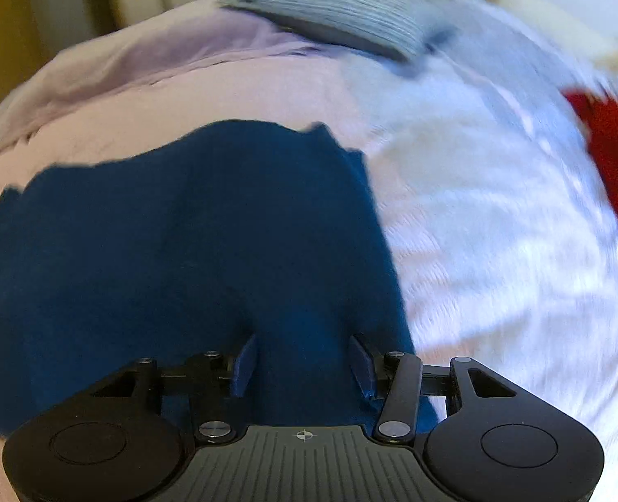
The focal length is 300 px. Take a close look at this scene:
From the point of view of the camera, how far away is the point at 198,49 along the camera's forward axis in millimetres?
432

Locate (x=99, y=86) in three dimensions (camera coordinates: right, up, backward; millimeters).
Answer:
(-400, 327, -417)

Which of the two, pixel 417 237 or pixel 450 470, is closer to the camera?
pixel 450 470

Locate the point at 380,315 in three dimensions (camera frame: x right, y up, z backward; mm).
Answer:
(32, -29, -132)

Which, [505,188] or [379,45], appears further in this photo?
[379,45]

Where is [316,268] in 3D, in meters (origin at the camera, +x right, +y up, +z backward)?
(0.003, -0.008, -0.143)

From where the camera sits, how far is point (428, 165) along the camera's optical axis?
23.7cm

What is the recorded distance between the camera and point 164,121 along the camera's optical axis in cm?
32.0

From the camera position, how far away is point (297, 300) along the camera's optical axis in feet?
0.44

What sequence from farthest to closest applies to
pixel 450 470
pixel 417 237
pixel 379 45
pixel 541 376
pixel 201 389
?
pixel 379 45 > pixel 417 237 > pixel 541 376 > pixel 201 389 > pixel 450 470

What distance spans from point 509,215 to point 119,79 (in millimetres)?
635

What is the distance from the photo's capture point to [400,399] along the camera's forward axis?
66mm

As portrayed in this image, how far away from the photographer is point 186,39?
1.373 ft

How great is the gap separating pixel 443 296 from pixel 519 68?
0.56 metres

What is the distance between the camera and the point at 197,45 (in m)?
0.43

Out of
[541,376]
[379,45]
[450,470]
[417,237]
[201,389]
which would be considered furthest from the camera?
[379,45]

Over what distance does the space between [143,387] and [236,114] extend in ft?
1.03

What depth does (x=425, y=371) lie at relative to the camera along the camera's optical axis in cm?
8.1

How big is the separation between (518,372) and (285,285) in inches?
5.56

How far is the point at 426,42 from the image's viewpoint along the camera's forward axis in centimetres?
37.7

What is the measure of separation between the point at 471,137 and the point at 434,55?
0.783 ft

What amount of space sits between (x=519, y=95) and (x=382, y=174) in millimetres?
344
